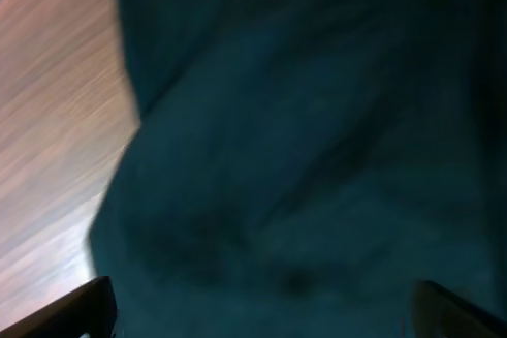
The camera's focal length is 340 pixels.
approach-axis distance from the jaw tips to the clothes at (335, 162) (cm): 14
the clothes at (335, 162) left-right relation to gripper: right
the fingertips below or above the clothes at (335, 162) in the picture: below
